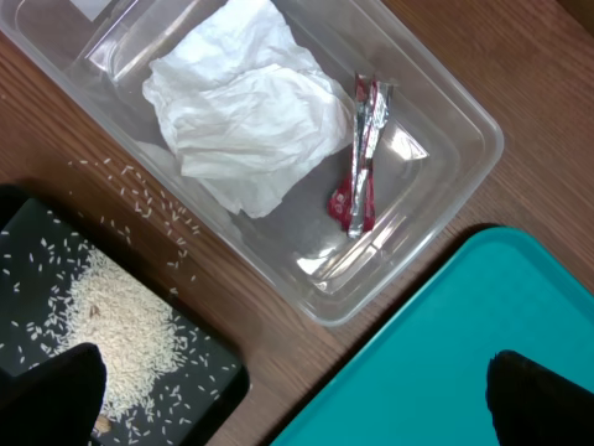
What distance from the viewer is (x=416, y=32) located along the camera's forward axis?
0.373 m

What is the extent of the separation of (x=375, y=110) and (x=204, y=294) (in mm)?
219

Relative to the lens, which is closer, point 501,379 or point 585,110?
point 501,379

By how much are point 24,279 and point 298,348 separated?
0.256 meters

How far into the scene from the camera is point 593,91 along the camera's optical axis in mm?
383

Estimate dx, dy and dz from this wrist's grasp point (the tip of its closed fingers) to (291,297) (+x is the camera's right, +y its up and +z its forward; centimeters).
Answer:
(-0.4, -1.8, 18.5)

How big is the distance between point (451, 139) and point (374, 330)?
190 mm

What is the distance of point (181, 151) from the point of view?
12.49 inches

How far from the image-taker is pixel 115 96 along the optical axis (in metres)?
0.356

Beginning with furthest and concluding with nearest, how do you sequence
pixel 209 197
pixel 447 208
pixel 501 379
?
pixel 209 197, pixel 447 208, pixel 501 379

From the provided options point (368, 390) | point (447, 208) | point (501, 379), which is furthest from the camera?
point (368, 390)

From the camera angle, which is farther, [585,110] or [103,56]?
[585,110]

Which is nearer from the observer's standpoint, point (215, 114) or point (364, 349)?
point (215, 114)

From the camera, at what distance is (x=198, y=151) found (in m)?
0.316

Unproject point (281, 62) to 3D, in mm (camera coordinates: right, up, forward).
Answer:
(-13, 135, 338)

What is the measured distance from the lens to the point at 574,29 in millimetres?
379

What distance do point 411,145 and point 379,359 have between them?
0.666 ft

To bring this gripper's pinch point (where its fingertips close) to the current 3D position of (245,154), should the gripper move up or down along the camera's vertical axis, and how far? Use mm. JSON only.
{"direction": "up", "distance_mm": 89}

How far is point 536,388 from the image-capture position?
0.077 meters

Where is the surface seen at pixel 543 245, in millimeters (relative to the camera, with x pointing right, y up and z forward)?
(240, -22, 386)

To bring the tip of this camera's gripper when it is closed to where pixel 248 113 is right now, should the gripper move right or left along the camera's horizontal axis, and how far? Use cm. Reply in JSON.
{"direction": "left", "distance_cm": 4.0}

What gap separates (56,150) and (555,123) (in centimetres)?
46.5

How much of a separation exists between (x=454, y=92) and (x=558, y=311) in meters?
0.256

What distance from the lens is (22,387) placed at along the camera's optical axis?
0.228ft

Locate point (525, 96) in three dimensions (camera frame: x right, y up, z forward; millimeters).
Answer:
(218, 121, 380)

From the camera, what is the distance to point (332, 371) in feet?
1.243

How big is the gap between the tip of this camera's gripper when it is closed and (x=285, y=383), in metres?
0.305
